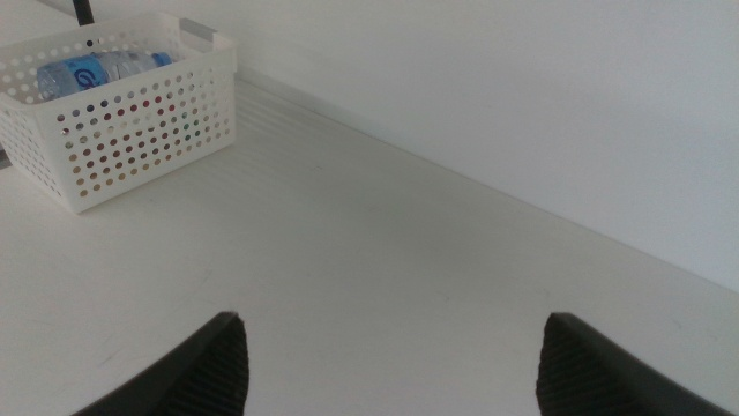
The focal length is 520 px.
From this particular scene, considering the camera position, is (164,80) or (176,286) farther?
(164,80)

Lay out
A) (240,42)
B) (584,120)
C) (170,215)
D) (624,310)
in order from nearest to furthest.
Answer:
(624,310), (584,120), (170,215), (240,42)

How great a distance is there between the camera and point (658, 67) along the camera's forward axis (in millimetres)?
493

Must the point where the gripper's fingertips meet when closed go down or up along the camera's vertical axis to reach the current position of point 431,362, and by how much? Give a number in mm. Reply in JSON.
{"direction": "down", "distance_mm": 100}

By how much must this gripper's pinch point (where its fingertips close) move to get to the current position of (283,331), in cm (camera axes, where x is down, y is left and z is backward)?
(7.7, 7.9, -35.7)

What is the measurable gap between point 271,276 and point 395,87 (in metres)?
0.323

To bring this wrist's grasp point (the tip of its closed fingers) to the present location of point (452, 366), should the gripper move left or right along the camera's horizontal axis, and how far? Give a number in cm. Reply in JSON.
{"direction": "right", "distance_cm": 7.1}

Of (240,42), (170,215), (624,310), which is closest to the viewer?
(624,310)

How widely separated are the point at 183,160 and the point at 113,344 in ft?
0.955

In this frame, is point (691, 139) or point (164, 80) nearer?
point (691, 139)

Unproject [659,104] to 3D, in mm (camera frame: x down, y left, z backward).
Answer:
(-103, -289, -509)

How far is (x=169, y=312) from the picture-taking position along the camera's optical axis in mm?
486

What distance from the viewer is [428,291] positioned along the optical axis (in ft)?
1.725

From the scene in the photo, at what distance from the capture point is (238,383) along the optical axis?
0.364 feet

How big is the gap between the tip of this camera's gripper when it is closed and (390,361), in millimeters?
352

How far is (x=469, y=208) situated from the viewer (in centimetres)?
64.9

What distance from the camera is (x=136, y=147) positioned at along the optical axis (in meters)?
0.608

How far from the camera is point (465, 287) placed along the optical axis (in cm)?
53.5

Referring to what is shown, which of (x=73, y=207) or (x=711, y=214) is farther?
(x=73, y=207)

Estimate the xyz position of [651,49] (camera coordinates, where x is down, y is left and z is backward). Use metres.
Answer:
(-0.151, -0.271, -0.490)

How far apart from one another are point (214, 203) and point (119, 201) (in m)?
0.109

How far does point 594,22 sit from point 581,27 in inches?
0.50

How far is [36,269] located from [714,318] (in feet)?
2.211

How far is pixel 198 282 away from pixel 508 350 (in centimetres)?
30.3

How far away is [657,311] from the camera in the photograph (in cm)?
52.1

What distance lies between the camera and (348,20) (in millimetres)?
703

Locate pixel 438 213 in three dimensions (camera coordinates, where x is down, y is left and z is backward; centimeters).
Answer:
(0.3, -9.4, -63.8)
